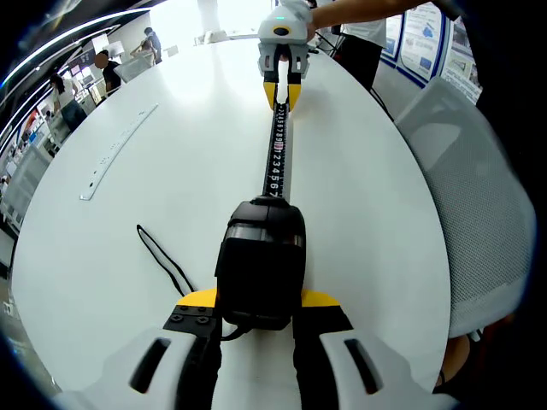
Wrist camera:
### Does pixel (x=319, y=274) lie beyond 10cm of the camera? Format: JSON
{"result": true}

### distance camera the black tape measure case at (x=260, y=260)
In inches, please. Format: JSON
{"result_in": 3.2}

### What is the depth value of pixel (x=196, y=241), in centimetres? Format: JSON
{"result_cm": 17.1}

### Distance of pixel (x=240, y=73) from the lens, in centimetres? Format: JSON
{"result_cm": 44.0}

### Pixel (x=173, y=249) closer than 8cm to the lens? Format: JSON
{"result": false}

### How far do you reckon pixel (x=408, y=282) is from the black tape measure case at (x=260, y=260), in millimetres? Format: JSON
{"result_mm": 182}

